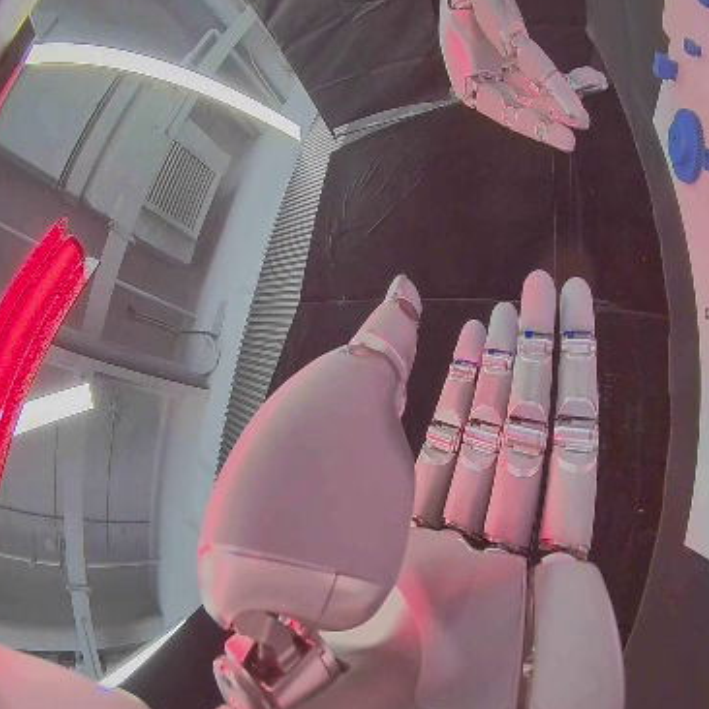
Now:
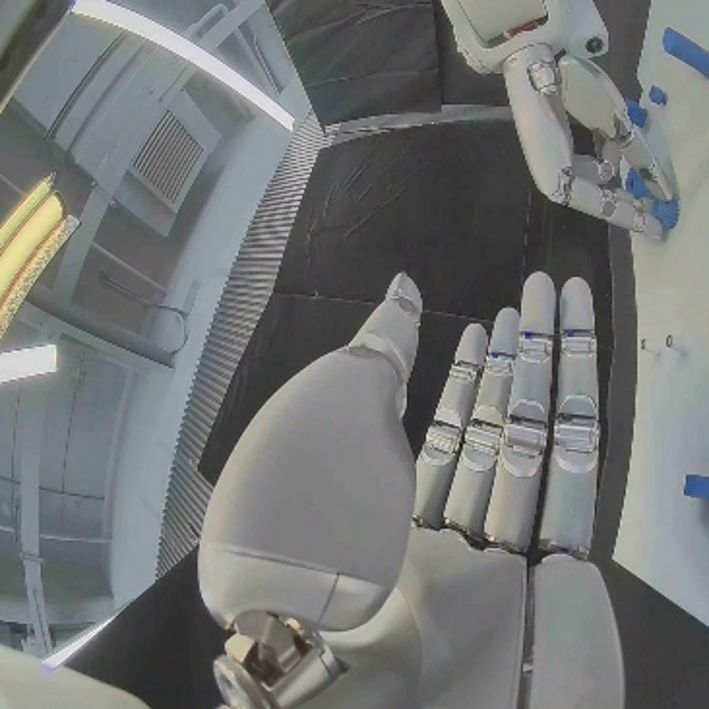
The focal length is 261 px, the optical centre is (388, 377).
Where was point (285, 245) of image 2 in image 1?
[307, 253]
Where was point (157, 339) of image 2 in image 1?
[190, 364]
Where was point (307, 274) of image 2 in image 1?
[332, 279]
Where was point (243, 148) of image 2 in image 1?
[254, 165]
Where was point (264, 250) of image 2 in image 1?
[287, 262]
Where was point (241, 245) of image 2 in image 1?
[263, 260]
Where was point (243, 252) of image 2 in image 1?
[266, 267]
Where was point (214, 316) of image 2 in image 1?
[243, 334]
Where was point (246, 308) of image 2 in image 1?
[275, 322]
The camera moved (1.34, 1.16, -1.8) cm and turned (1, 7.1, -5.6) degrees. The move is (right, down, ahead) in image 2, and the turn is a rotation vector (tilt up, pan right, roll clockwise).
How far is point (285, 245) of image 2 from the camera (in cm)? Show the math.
Match in image 1: (307, 253)
Lens distortion: too large to triangulate
Depth by eye ≈ 116.5 cm
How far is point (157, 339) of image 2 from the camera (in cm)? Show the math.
Match in image 1: (190, 364)
Lens distortion: too large to triangulate
Depth by eye ≈ 141.7 cm
